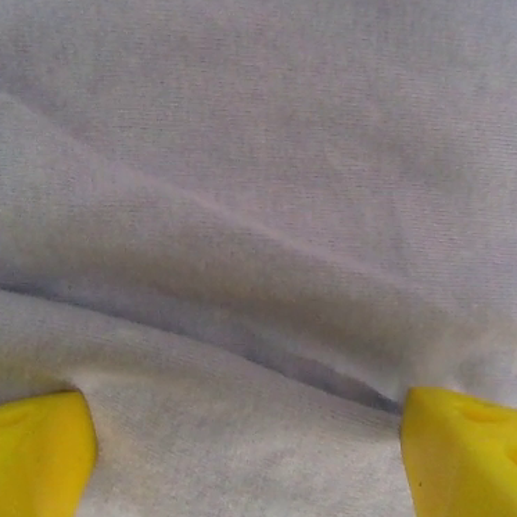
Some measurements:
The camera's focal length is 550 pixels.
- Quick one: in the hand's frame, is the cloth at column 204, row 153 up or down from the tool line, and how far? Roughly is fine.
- Roughly 43 mm up.
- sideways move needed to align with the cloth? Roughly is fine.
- Should be 6 mm left.
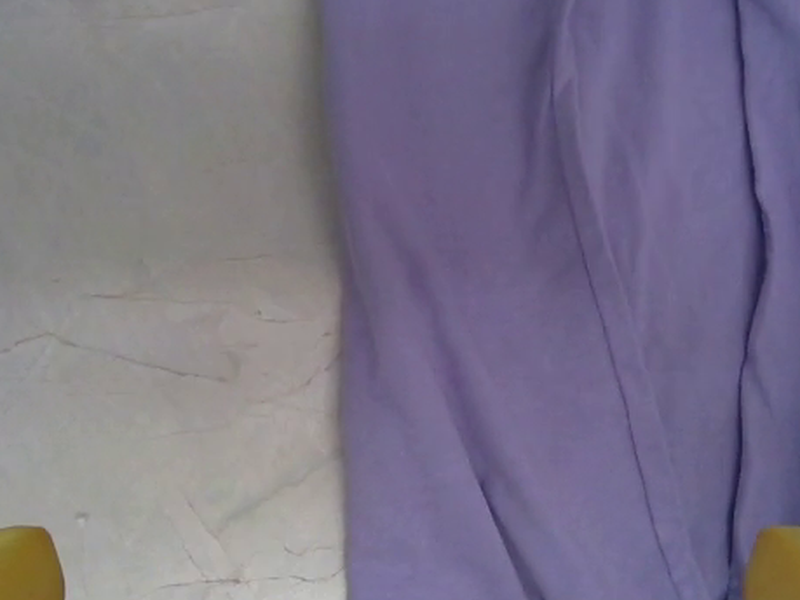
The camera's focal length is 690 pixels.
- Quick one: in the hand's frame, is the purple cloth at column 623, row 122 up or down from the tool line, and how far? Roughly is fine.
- Roughly 17 mm up.
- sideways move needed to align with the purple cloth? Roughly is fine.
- Should be 93 mm right.
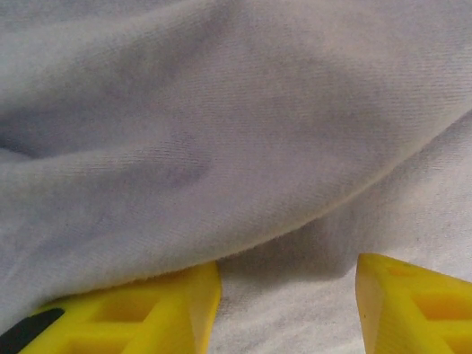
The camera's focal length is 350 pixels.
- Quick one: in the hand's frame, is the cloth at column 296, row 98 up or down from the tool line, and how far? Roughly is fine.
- Roughly 45 mm up.
